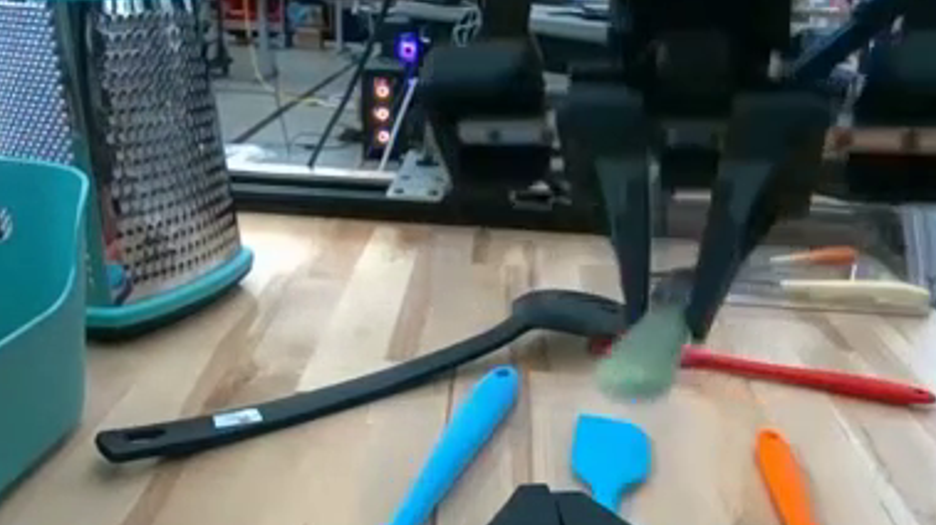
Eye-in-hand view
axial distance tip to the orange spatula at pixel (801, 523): 0.219 m.
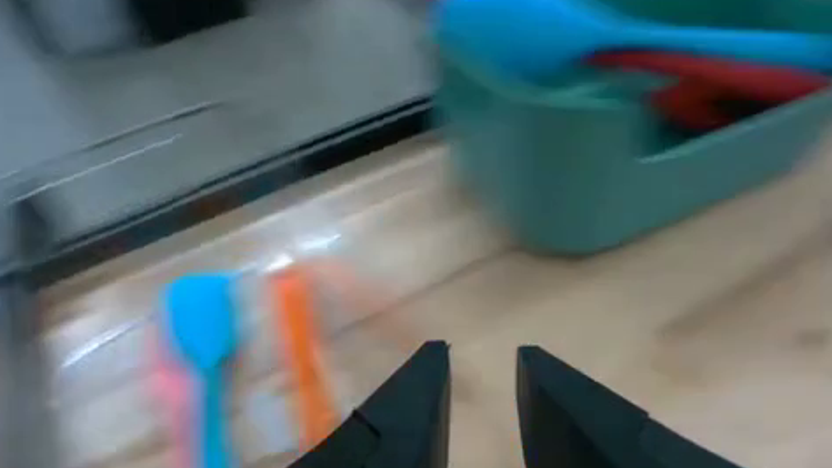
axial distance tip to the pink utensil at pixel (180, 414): 0.153 m.
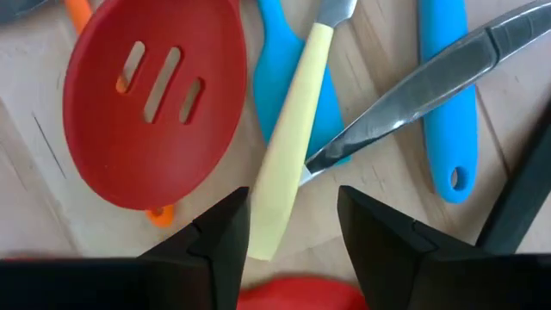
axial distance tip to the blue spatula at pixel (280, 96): 0.048 m.
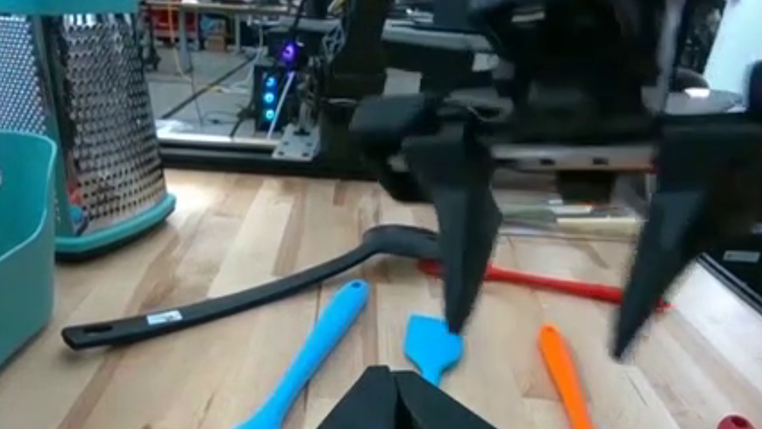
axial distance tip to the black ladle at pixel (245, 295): 0.317 m.
